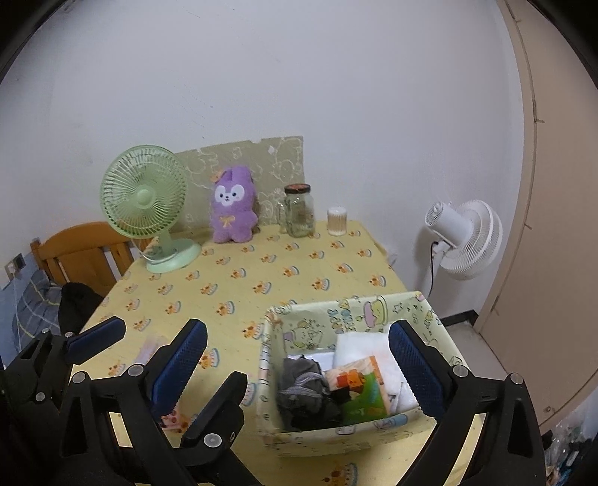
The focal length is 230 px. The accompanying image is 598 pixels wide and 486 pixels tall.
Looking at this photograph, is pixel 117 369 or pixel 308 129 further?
pixel 308 129

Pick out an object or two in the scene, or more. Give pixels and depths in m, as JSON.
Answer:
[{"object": "purple plush toy", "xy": [234, 206], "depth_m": 0.600}, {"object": "white floor fan", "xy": [467, 239], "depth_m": 0.585}, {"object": "green-orange tissue pack", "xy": [363, 393], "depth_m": 0.193}, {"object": "patterned fabric bin", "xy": [426, 310], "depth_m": 0.234}, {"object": "grey garment", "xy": [303, 389], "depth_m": 0.184}]

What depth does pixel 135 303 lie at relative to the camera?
41.4 cm

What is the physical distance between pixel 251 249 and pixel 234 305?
218 mm

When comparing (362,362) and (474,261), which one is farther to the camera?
(474,261)

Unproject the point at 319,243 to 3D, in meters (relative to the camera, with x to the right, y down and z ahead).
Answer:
(0.058, -0.036, 0.598)

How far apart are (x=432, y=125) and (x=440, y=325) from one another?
0.724 m

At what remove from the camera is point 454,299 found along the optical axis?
1.011m

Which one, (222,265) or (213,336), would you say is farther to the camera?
(222,265)

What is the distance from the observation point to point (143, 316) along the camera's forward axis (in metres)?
0.380

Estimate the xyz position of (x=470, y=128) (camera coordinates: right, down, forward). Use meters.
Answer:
(0.659, -0.492, 0.587)

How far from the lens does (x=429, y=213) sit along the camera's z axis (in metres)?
0.652

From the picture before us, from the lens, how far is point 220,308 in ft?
1.322

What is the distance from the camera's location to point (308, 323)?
0.264 m

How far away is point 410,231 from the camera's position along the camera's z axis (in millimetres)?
790

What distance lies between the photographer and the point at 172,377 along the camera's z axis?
0.234 feet

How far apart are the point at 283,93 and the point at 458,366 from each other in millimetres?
710

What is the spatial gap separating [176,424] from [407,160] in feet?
2.863
